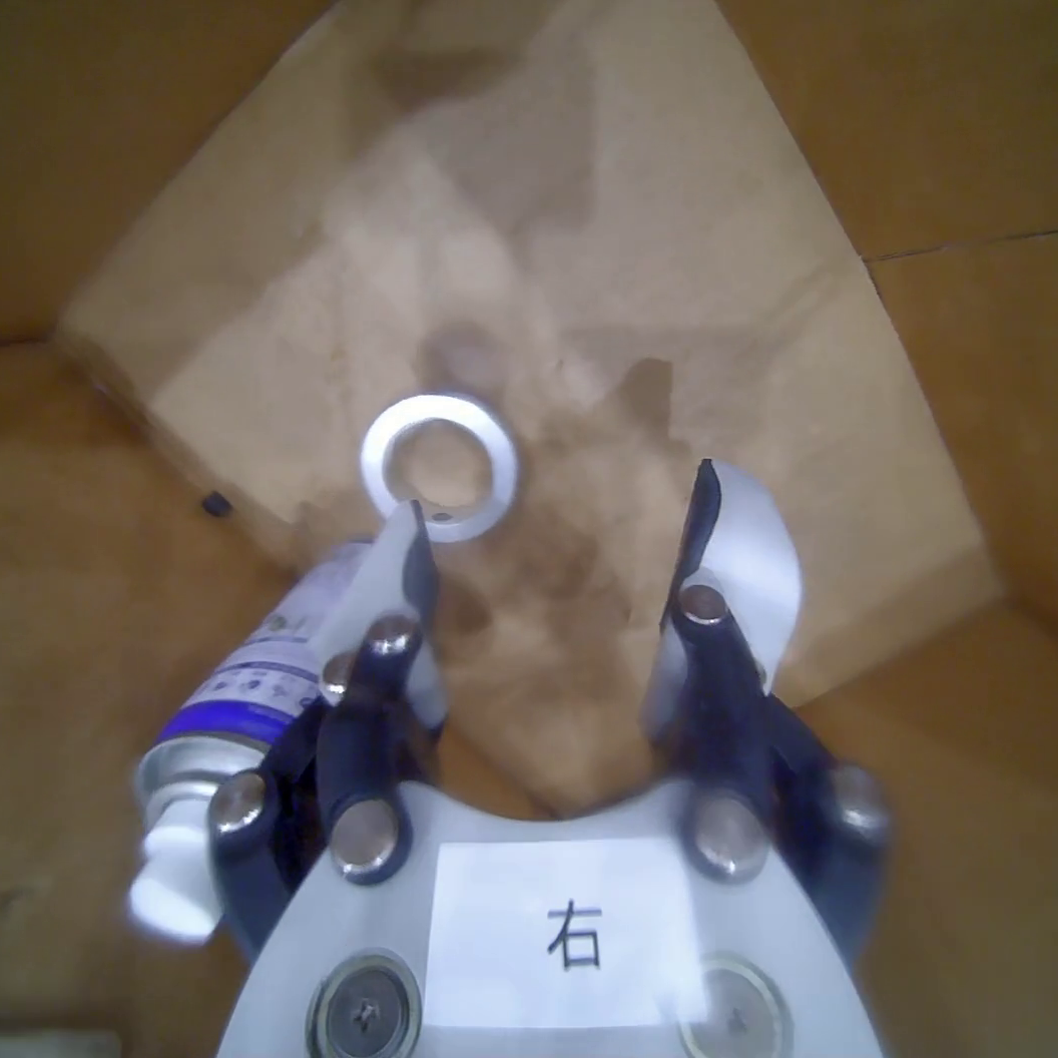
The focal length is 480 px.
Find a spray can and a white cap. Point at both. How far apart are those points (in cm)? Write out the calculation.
Spray can: at (221, 732), depth ~ 10.0 cm
White cap: at (172, 894), depth ~ 8.2 cm
Difference in the image plane ~ 2.3 cm
Depth difference = 10.0 - 8.2 = 1.8 cm
Total distance = sqrt(difference in the image plane**2 + depth difference**2) = sqrt(2.3**2 + 1.8**2) = 2.9 cm
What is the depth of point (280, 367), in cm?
15.4
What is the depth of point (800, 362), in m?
0.151
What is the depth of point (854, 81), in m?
0.095
